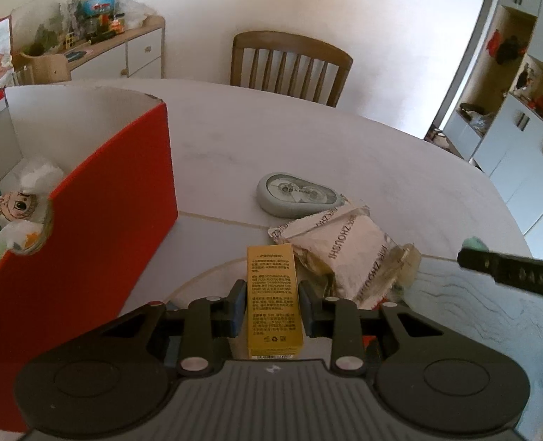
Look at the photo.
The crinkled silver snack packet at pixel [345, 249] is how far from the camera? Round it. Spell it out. Eighteen centimetres.
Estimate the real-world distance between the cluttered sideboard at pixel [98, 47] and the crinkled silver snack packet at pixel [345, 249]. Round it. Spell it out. Seventy-eight centimetres.
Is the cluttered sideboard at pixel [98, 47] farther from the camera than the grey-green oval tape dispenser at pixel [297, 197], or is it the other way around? The cluttered sideboard.
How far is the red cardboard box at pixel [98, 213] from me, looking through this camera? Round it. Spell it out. Eleven centimetres.
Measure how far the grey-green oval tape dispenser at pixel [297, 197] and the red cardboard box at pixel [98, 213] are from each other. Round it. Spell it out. Sixteen centimetres.
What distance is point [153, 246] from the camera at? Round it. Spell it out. Eighteen centimetres.
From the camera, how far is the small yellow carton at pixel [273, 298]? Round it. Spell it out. Thirteen centimetres.
